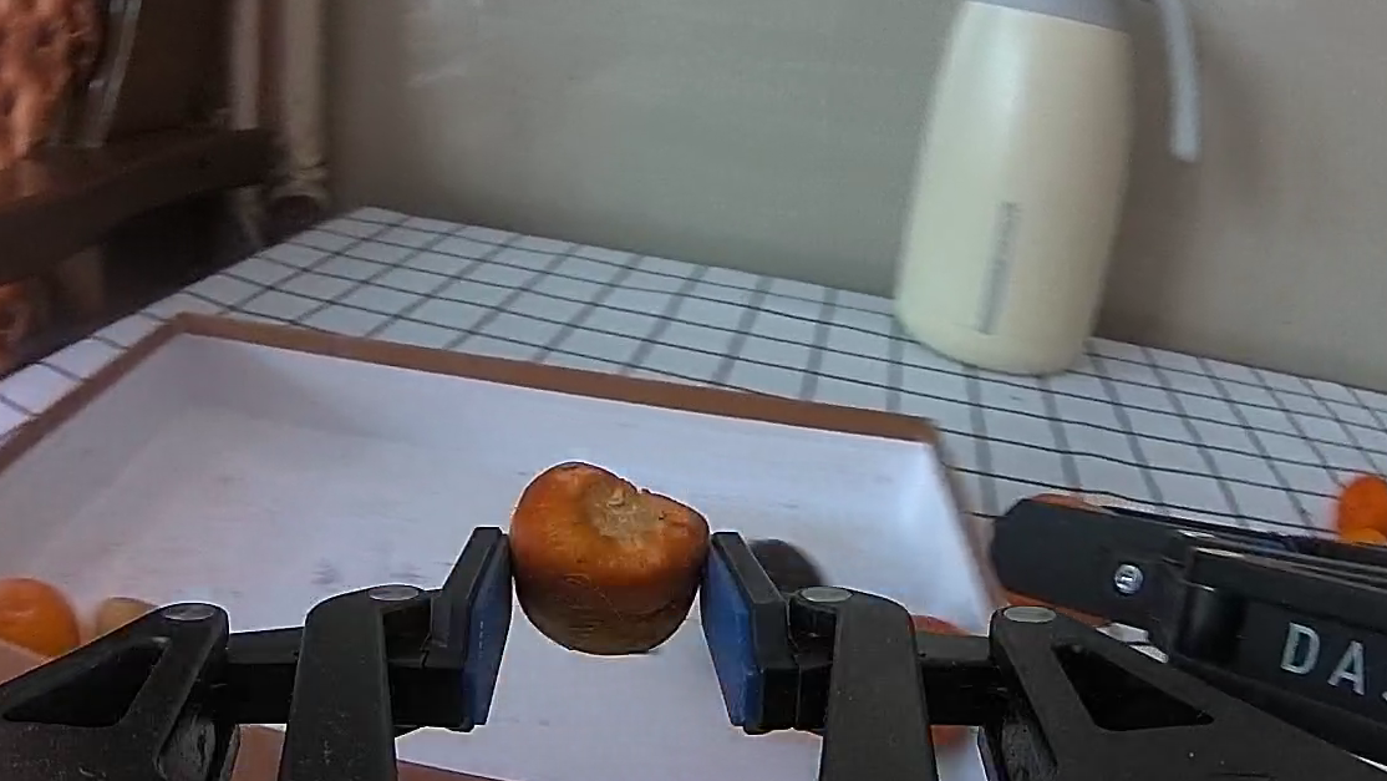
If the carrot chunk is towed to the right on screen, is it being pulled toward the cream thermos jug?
yes

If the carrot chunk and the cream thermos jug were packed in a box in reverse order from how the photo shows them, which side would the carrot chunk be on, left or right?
right

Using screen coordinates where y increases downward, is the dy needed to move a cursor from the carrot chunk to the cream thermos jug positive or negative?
negative

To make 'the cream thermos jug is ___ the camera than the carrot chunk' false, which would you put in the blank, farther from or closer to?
closer to

